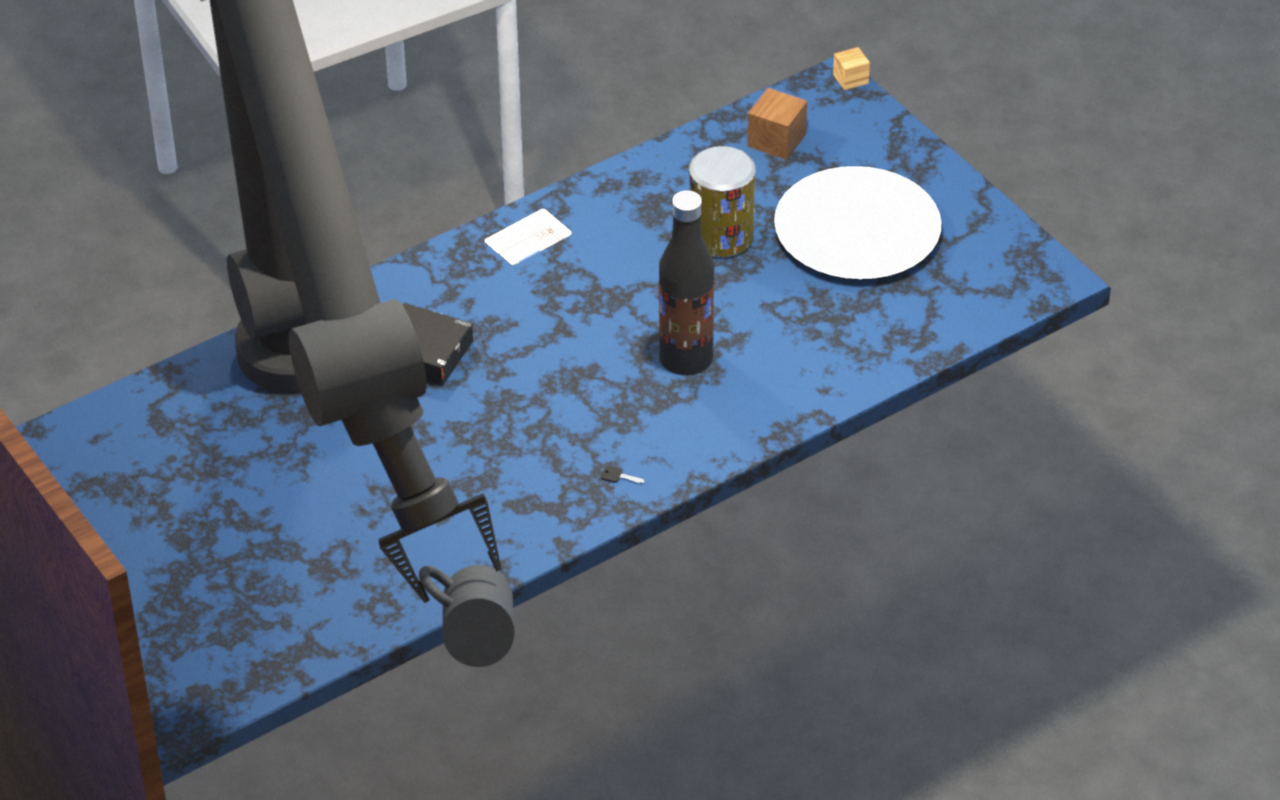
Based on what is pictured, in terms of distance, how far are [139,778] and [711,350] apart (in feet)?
2.664

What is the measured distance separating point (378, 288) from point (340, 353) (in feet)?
2.218

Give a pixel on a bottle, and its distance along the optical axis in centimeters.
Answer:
(686, 292), 357.9 centimeters

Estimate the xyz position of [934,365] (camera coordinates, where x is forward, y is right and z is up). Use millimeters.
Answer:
(3677, 324, 38)

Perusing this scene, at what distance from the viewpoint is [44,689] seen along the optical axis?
3473mm

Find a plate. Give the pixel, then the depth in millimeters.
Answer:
(857, 222), 3837 millimeters

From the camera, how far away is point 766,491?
4.468 metres

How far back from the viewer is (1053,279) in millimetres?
3774

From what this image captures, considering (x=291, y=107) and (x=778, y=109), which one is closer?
(x=291, y=107)

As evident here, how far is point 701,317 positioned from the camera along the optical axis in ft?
11.850

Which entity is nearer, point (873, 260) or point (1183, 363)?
point (873, 260)

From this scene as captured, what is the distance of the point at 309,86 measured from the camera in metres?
3.242

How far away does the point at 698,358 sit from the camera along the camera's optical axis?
3.654m

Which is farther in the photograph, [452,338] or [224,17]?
[452,338]

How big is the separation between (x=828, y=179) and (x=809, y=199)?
0.127ft

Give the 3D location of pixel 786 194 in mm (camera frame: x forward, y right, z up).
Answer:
(3853, 169, 237)

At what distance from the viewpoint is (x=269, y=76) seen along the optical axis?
3.234 m

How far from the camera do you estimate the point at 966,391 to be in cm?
459.9

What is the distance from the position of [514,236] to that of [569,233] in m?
0.063
